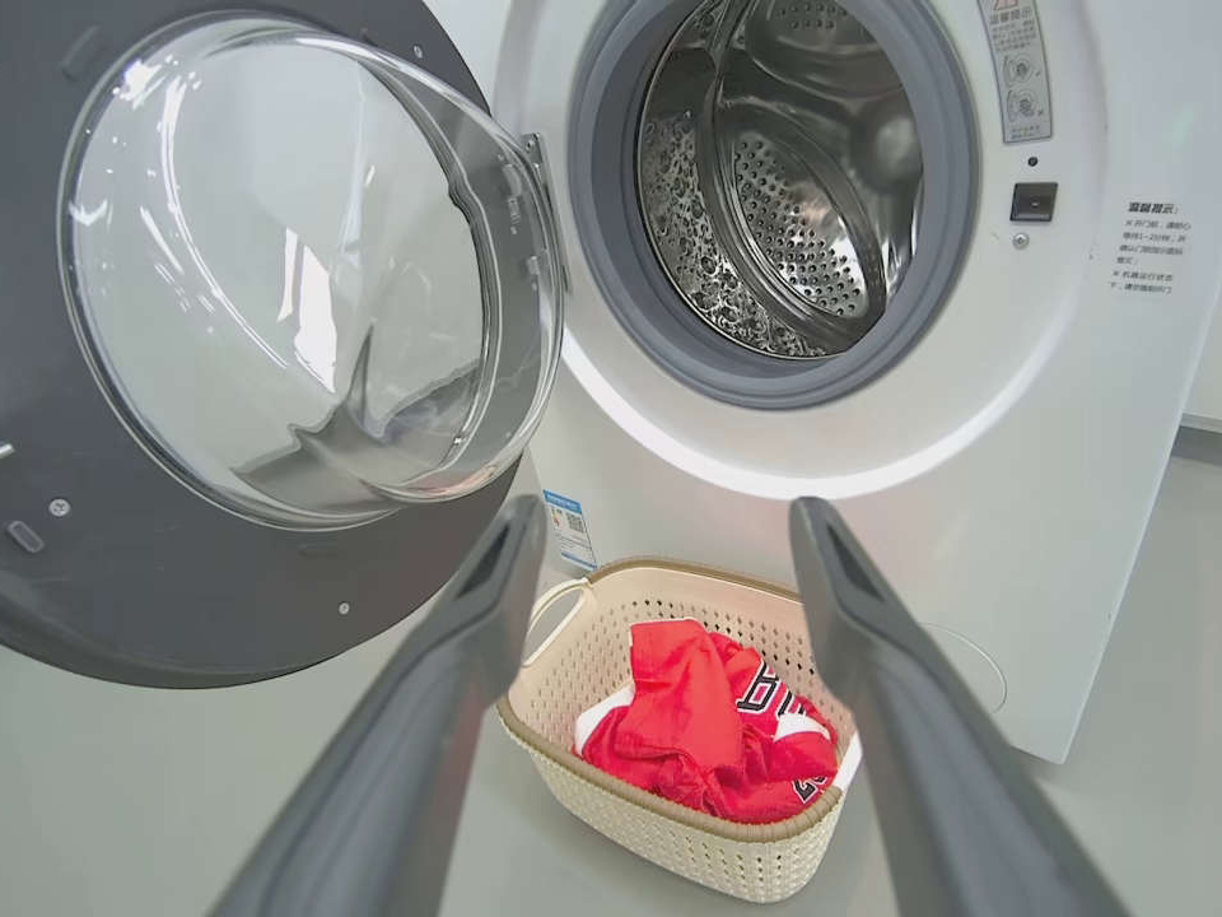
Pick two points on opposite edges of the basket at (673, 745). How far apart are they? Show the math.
Physical span: about 23.1 cm
Edge pixels: (634, 850), (737, 576)
Apparent span = sqrt((737 - 634)^2 + (850 - 576)^2) = 293 px
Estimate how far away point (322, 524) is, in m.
0.341
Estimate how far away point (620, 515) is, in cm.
64.6
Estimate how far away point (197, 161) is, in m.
0.265
